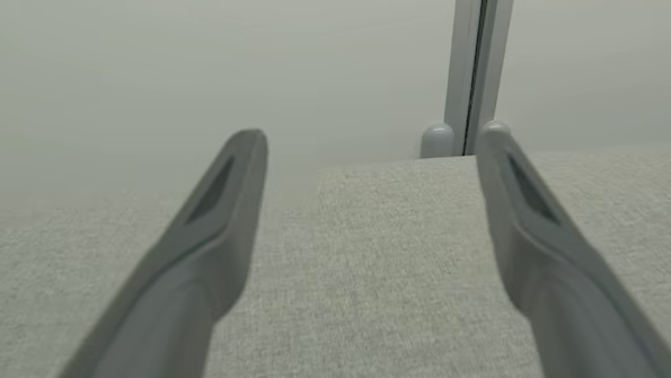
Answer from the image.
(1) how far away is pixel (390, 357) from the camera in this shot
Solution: 0.214 meters
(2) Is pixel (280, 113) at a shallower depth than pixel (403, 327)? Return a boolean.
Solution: False
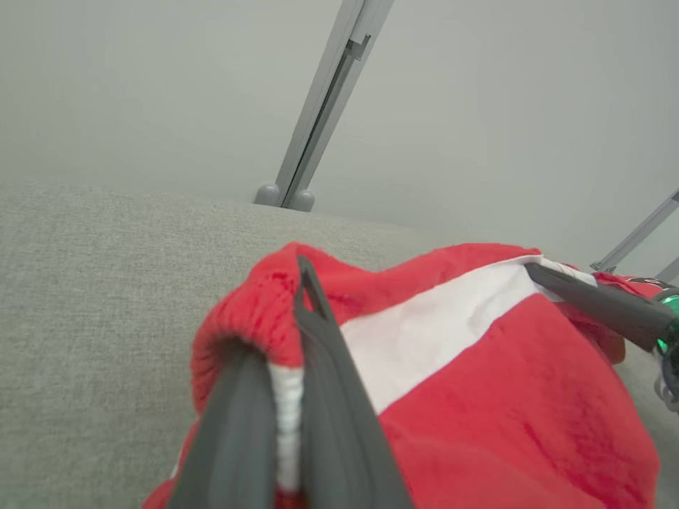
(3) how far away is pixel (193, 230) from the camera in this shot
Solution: 0.230 meters
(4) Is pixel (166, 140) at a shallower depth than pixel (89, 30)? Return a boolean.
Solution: False
